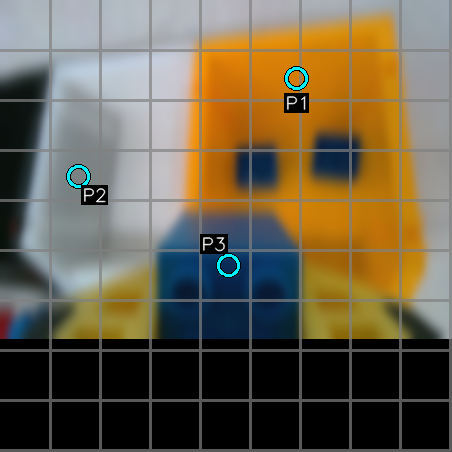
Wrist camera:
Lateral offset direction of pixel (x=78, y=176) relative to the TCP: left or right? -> Looks like left.
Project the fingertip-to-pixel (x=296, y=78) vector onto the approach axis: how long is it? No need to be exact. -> Something like 14 cm.
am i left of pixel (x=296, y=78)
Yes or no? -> Yes.
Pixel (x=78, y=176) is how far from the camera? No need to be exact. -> Around 22 cm.
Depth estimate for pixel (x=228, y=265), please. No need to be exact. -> The depth is 6 cm.
